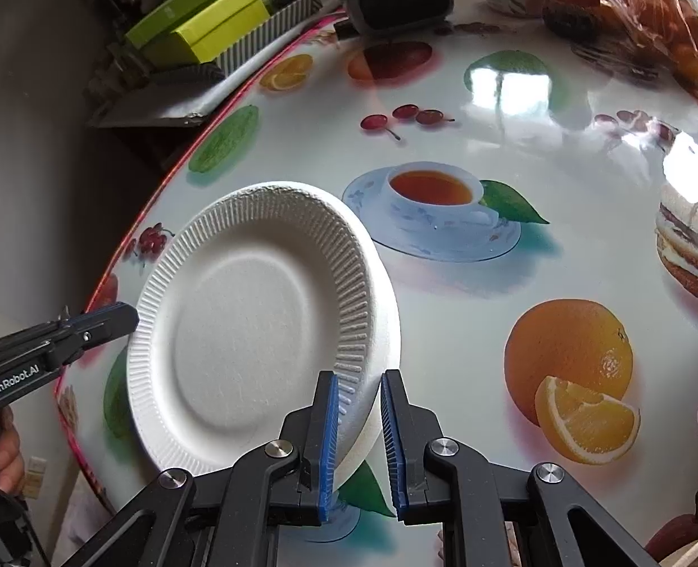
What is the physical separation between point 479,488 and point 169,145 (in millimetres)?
1053

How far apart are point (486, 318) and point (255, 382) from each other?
11.5cm

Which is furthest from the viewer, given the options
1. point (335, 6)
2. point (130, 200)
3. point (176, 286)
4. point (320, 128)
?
point (130, 200)

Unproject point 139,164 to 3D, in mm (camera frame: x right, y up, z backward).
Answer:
(-680, 387, -926)

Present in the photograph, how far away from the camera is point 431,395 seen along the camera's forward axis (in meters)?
0.147

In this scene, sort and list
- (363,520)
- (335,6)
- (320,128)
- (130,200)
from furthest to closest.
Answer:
(130,200) → (335,6) → (320,128) → (363,520)

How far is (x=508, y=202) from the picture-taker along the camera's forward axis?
6.87 inches

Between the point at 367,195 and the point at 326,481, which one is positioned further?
the point at 367,195

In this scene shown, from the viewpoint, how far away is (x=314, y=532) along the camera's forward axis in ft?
0.440

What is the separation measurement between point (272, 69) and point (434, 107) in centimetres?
23.0

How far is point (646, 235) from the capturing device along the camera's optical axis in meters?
0.136

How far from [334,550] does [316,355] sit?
3.79 inches

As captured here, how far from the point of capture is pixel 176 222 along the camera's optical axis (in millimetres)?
274

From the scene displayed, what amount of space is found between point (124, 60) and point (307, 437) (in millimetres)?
948

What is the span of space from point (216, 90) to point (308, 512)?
0.495 m

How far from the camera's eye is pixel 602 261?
5.59 inches

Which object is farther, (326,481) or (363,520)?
(363,520)

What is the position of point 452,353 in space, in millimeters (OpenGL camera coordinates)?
(48, -32, -152)

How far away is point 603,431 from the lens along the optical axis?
110mm

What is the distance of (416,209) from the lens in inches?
7.58

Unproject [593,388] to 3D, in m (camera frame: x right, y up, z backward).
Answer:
(0.108, -0.046, -0.120)

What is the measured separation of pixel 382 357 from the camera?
12.7 cm
